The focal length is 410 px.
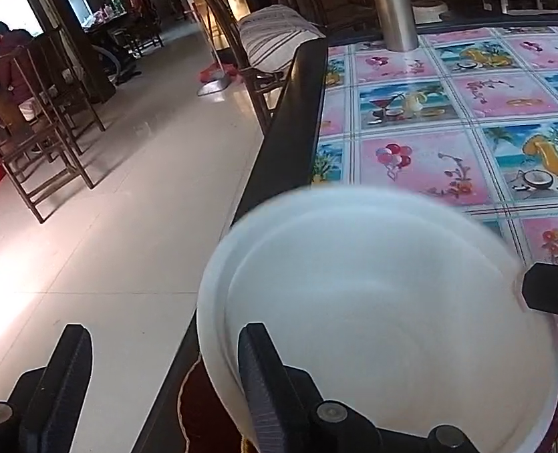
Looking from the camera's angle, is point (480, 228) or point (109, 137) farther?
point (109, 137)

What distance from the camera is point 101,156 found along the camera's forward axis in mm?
2733

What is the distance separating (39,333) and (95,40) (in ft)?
14.077

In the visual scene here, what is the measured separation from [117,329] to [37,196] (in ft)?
5.510

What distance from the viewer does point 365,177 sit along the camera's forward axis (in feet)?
1.298

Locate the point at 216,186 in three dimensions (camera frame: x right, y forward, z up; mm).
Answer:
(-303, 1984, 193)

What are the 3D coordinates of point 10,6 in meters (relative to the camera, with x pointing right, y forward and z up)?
(-2.857, 3.457, 2.583)

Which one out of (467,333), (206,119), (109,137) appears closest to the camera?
(467,333)

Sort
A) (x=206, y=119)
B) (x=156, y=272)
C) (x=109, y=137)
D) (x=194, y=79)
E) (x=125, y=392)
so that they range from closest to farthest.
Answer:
(x=125, y=392), (x=156, y=272), (x=206, y=119), (x=109, y=137), (x=194, y=79)

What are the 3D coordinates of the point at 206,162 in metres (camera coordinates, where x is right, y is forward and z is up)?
(-0.392, 2.210, 0.349)

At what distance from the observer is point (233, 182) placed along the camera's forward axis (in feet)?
6.466

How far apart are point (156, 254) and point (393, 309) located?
1.593 m

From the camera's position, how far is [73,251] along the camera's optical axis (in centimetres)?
182.5

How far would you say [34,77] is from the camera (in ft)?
7.788

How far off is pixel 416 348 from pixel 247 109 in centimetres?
264.5

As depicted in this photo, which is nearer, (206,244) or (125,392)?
(125,392)

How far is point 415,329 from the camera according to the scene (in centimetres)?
16.2

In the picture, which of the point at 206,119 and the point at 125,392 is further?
the point at 206,119

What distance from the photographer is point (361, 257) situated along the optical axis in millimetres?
175

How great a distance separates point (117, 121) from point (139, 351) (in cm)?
255.0

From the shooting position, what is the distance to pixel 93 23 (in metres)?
4.701

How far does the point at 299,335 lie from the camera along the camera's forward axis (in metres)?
0.153

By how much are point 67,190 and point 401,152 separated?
2512 millimetres
